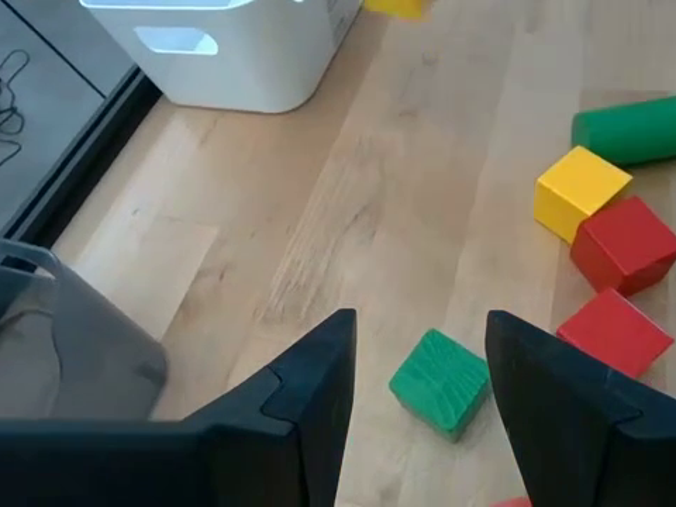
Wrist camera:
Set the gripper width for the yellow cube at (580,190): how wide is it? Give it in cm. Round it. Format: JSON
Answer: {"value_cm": 4}
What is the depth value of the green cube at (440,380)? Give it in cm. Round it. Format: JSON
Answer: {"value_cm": 17}
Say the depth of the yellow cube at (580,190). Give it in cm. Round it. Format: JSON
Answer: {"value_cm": 20}
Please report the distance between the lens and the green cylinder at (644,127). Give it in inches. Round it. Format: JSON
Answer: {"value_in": 9}
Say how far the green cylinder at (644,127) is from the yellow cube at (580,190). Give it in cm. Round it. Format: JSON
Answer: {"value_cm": 5}
